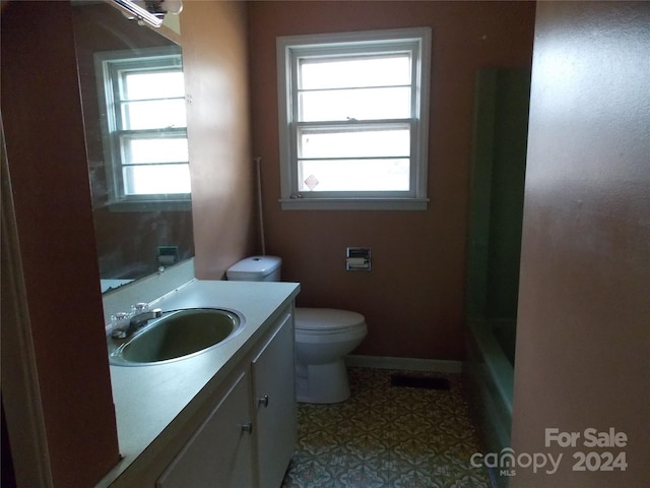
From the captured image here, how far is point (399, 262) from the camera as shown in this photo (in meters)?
2.64

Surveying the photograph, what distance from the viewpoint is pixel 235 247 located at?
2.37 m

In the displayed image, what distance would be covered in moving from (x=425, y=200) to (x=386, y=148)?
0.42 m

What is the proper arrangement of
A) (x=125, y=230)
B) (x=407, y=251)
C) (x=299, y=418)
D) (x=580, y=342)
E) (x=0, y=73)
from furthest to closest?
(x=407, y=251) → (x=299, y=418) → (x=125, y=230) → (x=580, y=342) → (x=0, y=73)

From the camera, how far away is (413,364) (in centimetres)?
273

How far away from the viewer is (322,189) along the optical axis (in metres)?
2.69

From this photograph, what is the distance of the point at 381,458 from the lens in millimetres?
1896

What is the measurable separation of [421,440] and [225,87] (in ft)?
7.01

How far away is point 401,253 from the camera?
2.62m

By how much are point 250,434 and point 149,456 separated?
59cm

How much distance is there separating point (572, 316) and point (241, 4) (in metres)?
2.45

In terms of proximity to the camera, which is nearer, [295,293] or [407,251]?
[295,293]

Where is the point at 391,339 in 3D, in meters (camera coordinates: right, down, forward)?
(0.45, 0.65, 2.73)

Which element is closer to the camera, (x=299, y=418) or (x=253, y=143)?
(x=299, y=418)

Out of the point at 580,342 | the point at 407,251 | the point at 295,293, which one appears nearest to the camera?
the point at 580,342

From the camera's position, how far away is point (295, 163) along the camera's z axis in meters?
2.67

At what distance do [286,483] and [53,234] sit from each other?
1.61m

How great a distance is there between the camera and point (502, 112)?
7.65 ft

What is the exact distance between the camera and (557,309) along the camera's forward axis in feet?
3.28

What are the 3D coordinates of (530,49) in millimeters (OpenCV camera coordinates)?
(1179, -1115, 2293)

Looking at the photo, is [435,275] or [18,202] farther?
[435,275]

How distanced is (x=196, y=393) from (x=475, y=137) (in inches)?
82.8

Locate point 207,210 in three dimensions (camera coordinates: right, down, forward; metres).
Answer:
(-0.59, -0.17, 2.01)
